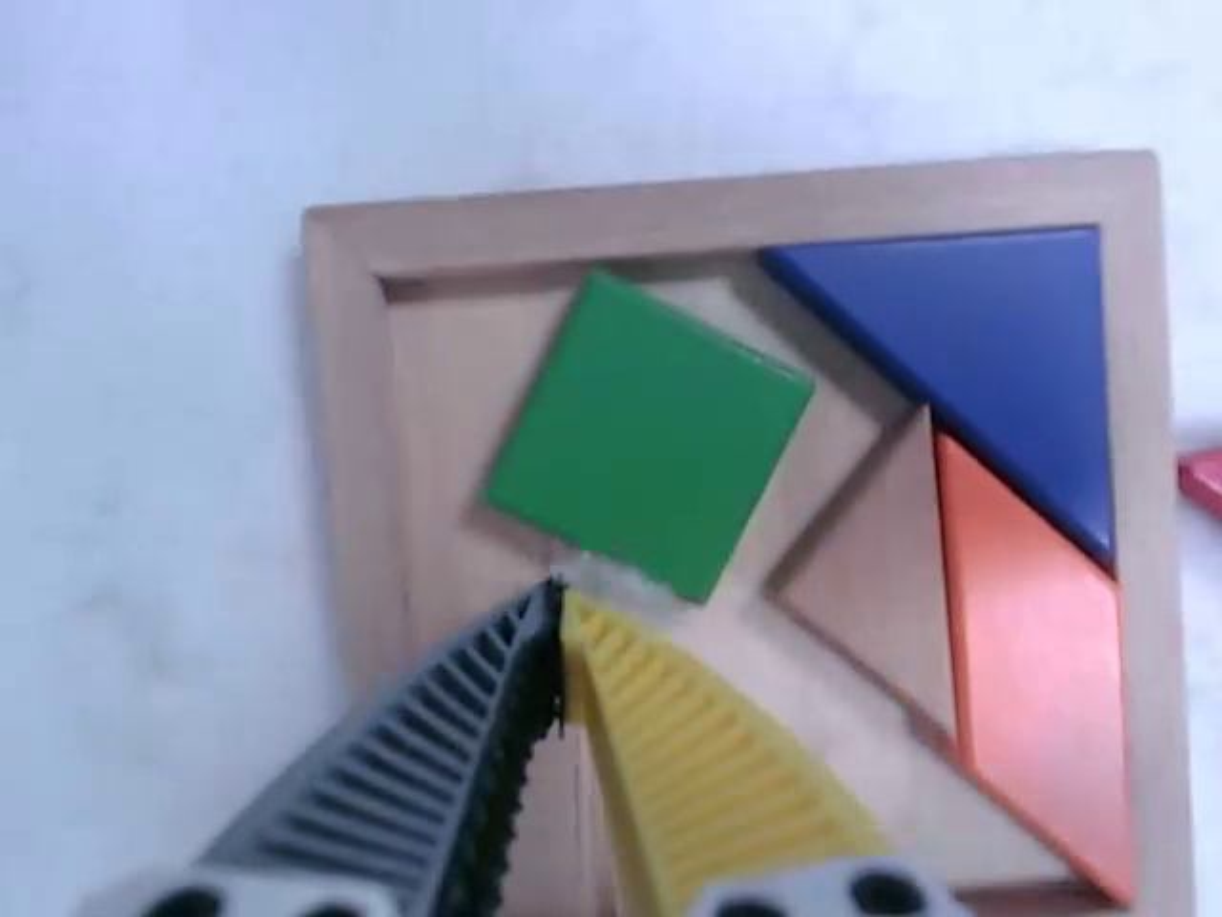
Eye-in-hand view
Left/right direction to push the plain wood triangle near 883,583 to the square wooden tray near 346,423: left.
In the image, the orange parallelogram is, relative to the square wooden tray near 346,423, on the right.
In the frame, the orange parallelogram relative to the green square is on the right.
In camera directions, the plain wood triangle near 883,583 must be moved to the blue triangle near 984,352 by 13 mm right, 33 mm up and 4 mm back.
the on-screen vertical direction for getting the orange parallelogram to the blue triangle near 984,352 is up
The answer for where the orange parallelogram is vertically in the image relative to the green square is down.
